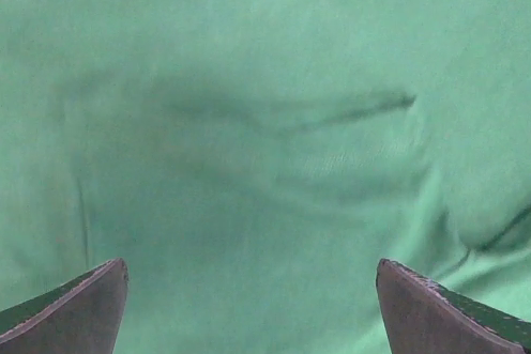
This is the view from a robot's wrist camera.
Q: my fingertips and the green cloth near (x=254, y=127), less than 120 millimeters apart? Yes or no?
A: Yes
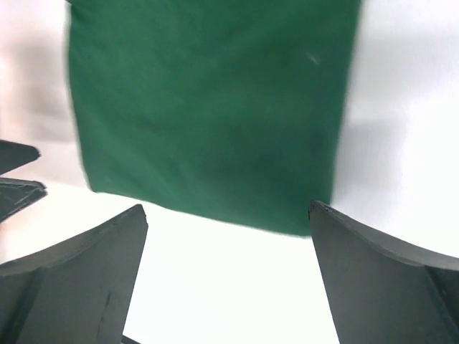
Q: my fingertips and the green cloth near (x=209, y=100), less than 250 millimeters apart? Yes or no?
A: Yes
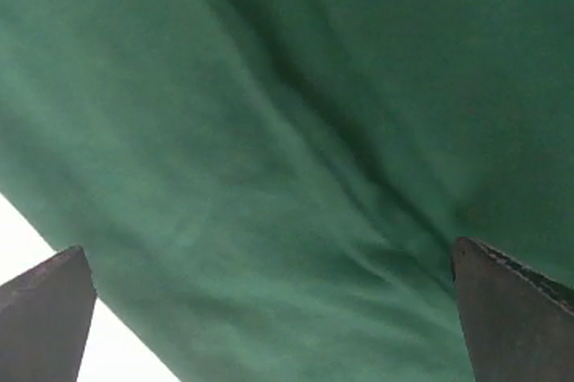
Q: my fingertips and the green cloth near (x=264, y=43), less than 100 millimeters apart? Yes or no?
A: Yes
